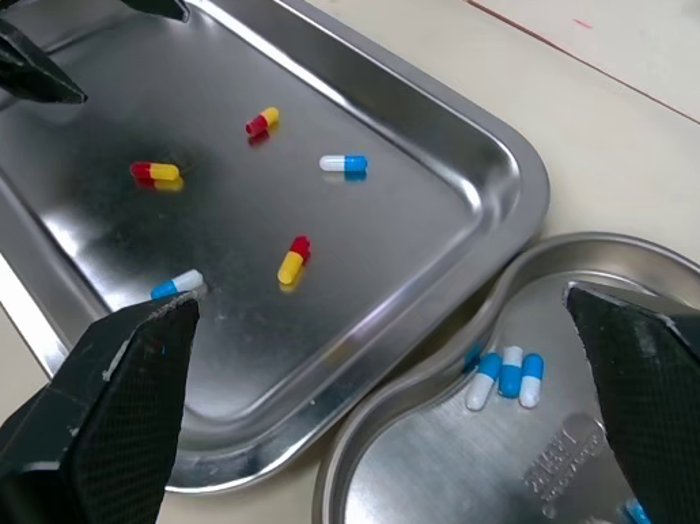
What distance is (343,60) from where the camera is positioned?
28.0cm

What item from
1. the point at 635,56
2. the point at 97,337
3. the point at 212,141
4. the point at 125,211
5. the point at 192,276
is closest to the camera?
the point at 97,337

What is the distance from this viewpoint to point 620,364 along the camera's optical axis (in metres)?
0.086

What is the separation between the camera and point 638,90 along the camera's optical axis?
0.941 ft

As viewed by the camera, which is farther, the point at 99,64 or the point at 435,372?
the point at 99,64

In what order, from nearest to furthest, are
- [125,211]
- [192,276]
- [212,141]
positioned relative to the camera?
[192,276]
[125,211]
[212,141]

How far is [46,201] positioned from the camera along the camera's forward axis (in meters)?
0.245

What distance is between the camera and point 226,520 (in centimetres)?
16.4

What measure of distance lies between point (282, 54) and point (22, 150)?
0.148m

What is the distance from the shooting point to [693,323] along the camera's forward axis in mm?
75

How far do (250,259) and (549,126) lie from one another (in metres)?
0.163

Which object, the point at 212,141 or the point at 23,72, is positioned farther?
the point at 212,141

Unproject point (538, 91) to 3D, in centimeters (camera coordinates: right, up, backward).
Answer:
(10.0, 9.0, -28.4)

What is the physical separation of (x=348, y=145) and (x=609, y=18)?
0.624 ft

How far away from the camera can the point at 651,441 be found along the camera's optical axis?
0.077 m

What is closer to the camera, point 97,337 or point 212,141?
point 97,337

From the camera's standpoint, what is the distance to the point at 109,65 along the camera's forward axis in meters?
0.303

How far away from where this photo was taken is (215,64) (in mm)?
303

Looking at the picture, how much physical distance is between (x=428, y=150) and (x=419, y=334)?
11.1 centimetres

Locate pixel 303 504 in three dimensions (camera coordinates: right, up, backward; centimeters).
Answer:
(-1.5, -7.7, -16.7)

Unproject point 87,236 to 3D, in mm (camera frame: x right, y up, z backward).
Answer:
(-118, 11, -233)

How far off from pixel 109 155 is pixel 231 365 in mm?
136

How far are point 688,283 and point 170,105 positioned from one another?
25.6 centimetres
